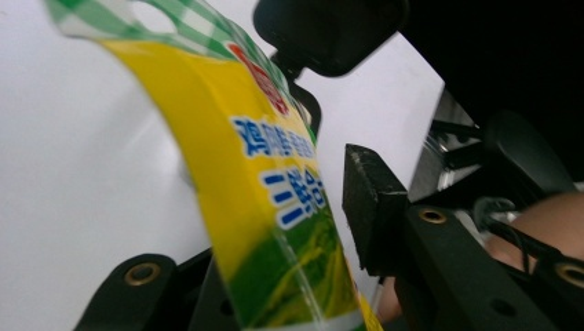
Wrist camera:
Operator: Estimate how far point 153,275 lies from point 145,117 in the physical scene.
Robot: Around 20.0 cm.
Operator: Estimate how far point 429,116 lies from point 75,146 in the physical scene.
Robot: Around 39.6 cm.
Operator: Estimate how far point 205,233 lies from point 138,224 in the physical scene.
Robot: Around 4.9 cm.
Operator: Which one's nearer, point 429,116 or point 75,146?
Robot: Point 75,146.
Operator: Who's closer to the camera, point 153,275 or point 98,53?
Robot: Point 153,275.
